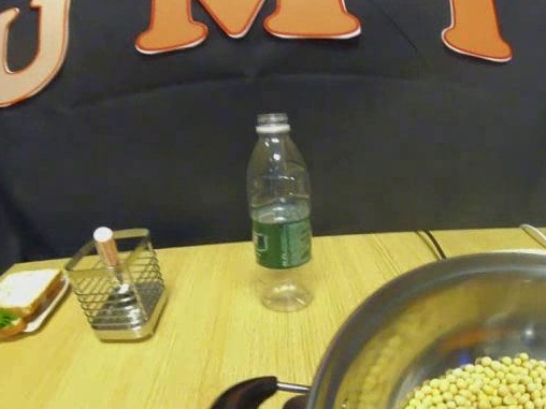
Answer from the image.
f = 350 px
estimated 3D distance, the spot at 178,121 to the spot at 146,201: 16.3 centimetres.
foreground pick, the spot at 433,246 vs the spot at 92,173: The spot at 433,246.
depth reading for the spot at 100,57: 45.5 centimetres.
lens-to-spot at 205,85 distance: 48.8 centimetres.
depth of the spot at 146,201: 55.8 centimetres.
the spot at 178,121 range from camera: 51.1 centimetres.
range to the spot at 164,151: 52.8 centimetres.
